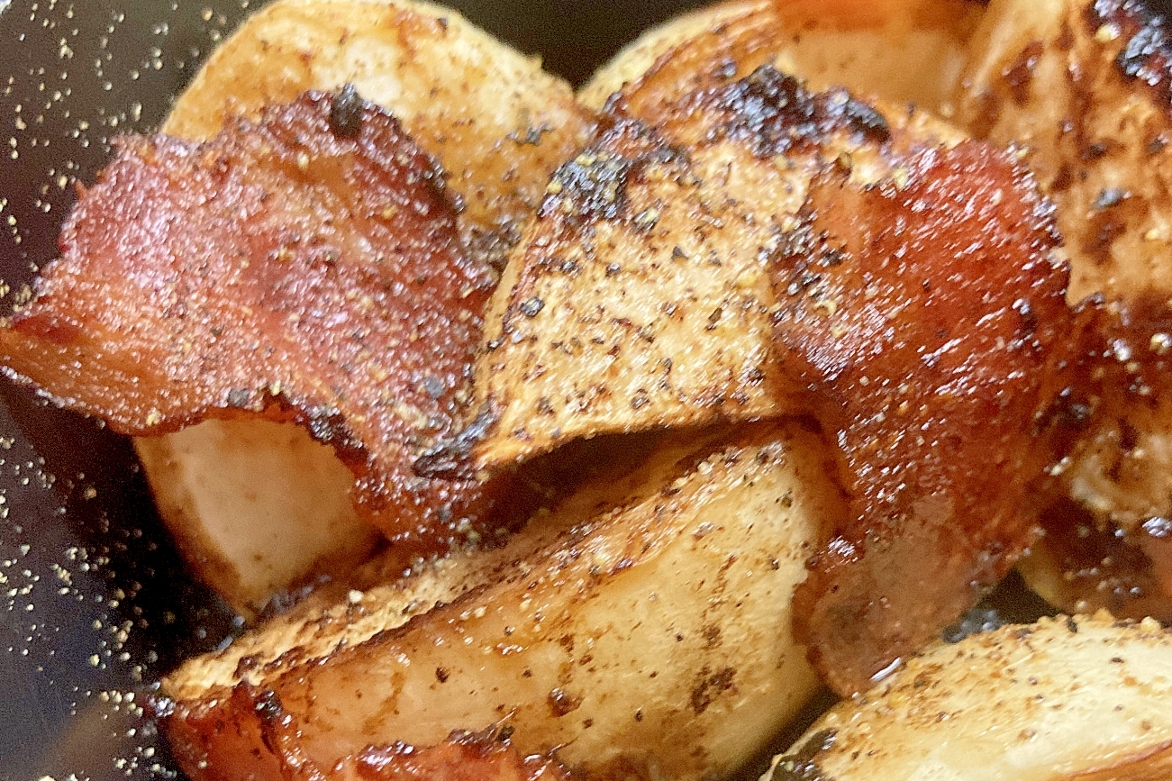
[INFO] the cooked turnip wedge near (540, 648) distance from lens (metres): 0.14
